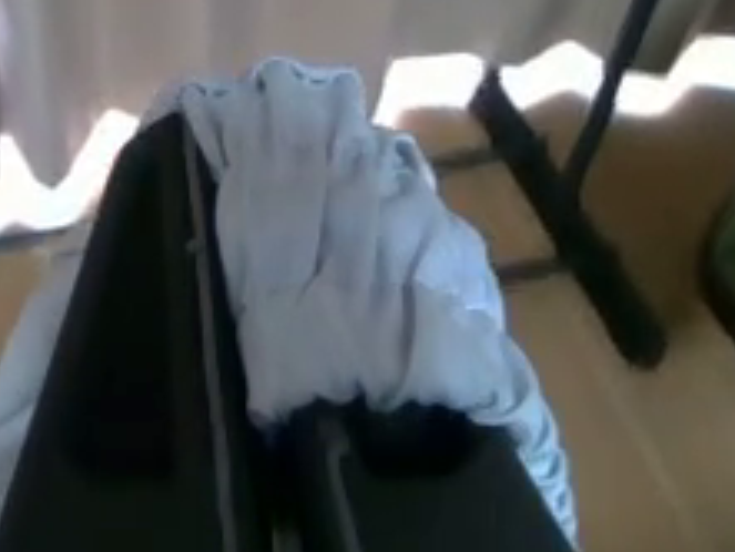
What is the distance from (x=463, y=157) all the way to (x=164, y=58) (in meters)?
0.367

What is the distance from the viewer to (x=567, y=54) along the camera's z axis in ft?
4.389

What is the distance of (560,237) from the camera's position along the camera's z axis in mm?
1213

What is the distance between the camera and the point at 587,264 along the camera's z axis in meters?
1.189

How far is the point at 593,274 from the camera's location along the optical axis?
1184 millimetres

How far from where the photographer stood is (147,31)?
3.505ft

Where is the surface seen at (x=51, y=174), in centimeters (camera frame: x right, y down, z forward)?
(-33.7, -10.9, 113.0)

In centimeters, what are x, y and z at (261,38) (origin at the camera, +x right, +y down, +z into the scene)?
(-11.2, -25.2, 113.9)

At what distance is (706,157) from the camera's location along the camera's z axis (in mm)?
1347

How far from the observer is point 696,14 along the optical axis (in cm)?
131.9

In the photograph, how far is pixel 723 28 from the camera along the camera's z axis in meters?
1.381

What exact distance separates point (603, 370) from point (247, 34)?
486mm

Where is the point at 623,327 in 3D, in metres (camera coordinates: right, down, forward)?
(0.245, 0.048, 1.156)

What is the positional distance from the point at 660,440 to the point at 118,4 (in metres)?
0.658

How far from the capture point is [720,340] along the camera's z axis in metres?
1.182
